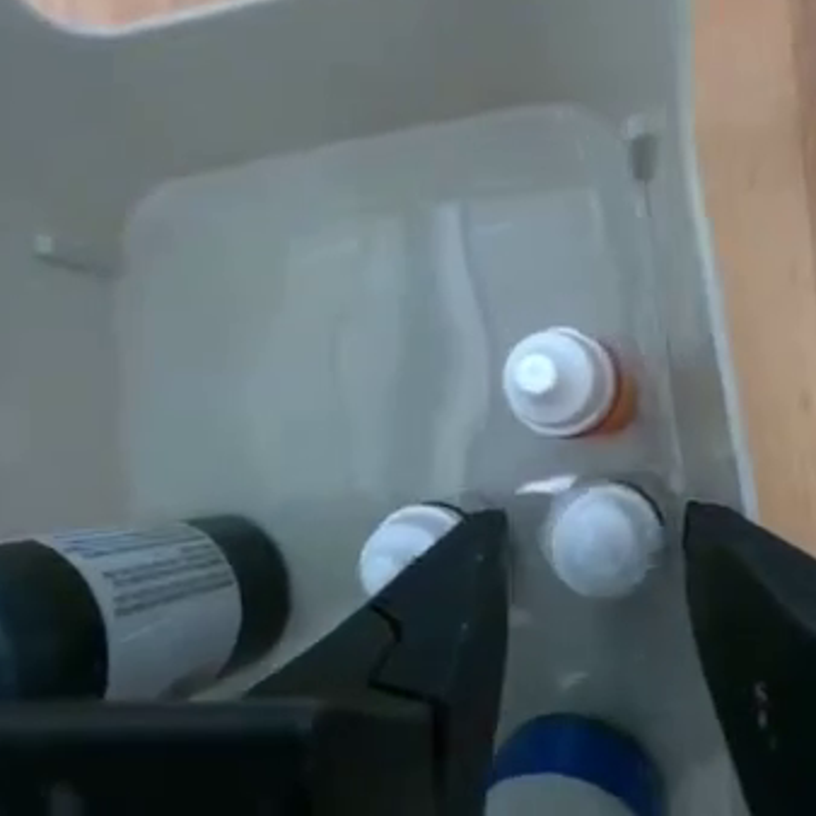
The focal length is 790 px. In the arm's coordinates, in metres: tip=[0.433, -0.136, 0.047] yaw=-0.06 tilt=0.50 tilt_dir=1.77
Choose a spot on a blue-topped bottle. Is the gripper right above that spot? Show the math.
Blue-topped bottle: pixel (570, 766)
Spot straight below the gripper: (592, 524)
Error right in the picture ≈ -0.006 m
Error up in the picture ≈ -0.041 m
Picture right, in the arm's axes = (cos(yaw), sin(yaw)) = (cos(-0.06), sin(-0.06)) = (0.998, -0.060)
Picture up, in the arm's axes = (-sin(yaw), cos(yaw)) = (0.060, 0.998)
Move = error right × picture right + error up × picture up = -0.006 × (0.998, -0.060) + (-0.041) × (0.060, 0.998) = (-0.008, -0.041) m
Goal = tip + move = (0.433, -0.136) + (-0.008, -0.041) = (0.425, -0.177) m
Distance to move = √((-0.008)² + (-0.041)²) = 0.042 m
Lined up (within 0.02 m)? 0.042 ≥ 0.02, so no
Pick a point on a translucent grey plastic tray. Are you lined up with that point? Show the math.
Translucent grey plastic tray: pixel (27, 235)
Spot straight below the gripper: (592, 524)
Error right in the picture ≈ -0.113 m
Error up in the picture ≈ 0.056 m
Picture right, in the arm's axes = (cos(yaw), sin(yaw)) = (cos(-0.06), sin(-0.06)) = (0.998, -0.060)
Picture up, in the arm's axes = (-sin(yaw), cos(yaw)) = (0.060, 0.998)
Move = error right × picture right + error up × picture up = -0.113 × (0.998, -0.060) + 0.056 × (0.060, 0.998) = (-0.109, 0.063) m
Goal = tip + move = (0.433, -0.136) + (-0.109, 0.063) = (0.324, -0.073) m
Distance to move = √((-0.109)² + 0.063²) = 0.126 m
Lined up (within 0.02 m)? 0.126 ≥ 0.02, so no
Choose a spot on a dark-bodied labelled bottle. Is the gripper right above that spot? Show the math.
Dark-bodied labelled bottle: pixel (102, 597)
Spot straight below the gripper: (592, 524)
Error right in the picture ≈ -0.070 m
Error up in the picture ≈ -0.010 m
Picture right, in the arm's axes = (cos(yaw), sin(yaw)) = (cos(-0.06), sin(-0.06)) = (0.998, -0.060)
Picture up, in the arm's axes = (-sin(yaw), cos(yaw)) = (0.060, 0.998)
Move = error right × picture right + error up × picture up = -0.070 × (0.998, -0.060) + (-0.010) × (0.060, 0.998) = (-0.070, -0.006) m
Goal = tip + move = (0.433, -0.136) + (-0.070, -0.006) = (0.363, -0.142) m
Distance to move = √((-0.070)² + (-0.006)²) = 0.070 m
Lined up (within 0.02 m)? 0.070 ≥ 0.02, so no
